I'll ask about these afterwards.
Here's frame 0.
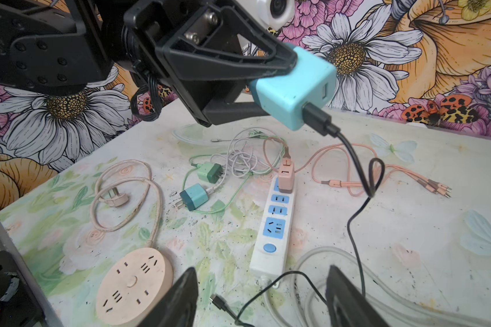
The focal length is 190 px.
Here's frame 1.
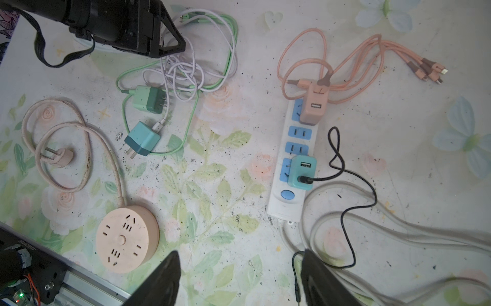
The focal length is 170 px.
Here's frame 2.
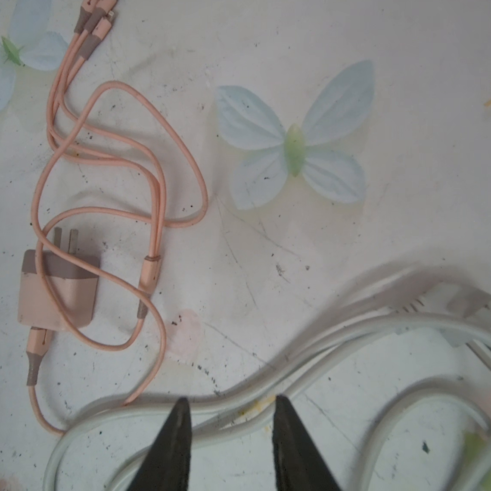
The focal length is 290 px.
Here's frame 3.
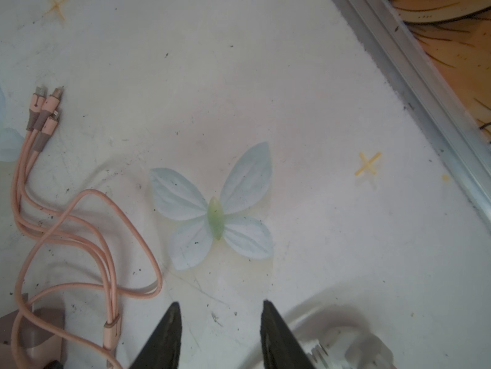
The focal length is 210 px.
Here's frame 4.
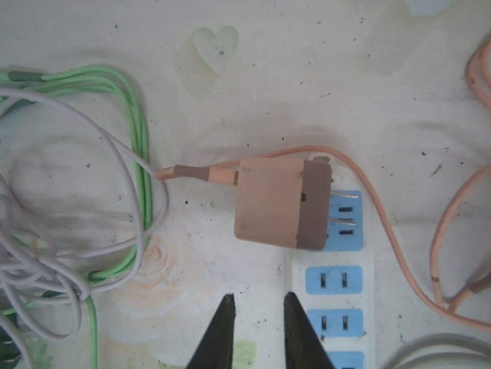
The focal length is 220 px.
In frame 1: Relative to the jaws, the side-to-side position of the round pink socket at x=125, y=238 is 19.0 cm to the left.
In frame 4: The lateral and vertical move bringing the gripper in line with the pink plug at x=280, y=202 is 1.1 cm to the right and 3.3 cm up.
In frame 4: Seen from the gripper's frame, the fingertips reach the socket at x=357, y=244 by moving 6.0 cm to the right, 0.0 cm up and 3.8 cm forward.
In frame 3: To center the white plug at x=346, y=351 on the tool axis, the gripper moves 8.5 cm to the right and 6.0 cm down.
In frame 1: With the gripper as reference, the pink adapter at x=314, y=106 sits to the right.
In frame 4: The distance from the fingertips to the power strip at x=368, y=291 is 7.5 cm.
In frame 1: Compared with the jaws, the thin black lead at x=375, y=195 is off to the right.
